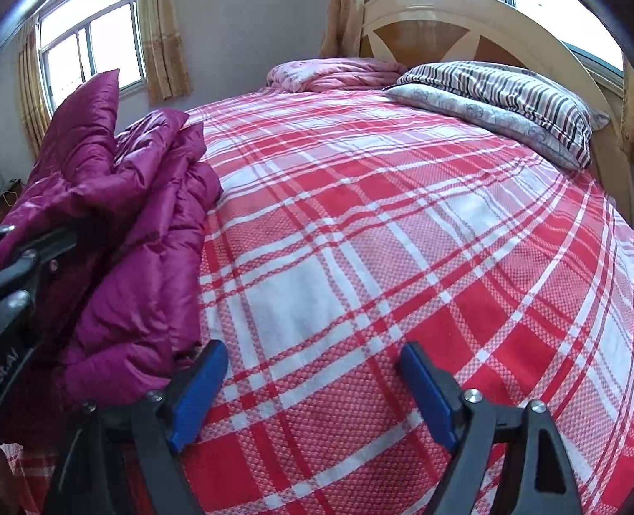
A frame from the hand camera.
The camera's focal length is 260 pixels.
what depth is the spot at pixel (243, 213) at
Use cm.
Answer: About 19.3 centimetres from the camera.
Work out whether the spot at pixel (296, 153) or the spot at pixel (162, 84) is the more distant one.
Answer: Looks like the spot at pixel (162, 84).
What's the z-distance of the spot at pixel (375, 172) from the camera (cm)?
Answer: About 22.7 centimetres.
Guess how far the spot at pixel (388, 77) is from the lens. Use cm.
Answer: About 86.0 centimetres from the camera.
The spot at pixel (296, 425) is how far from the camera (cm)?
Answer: 9.2 centimetres or so.
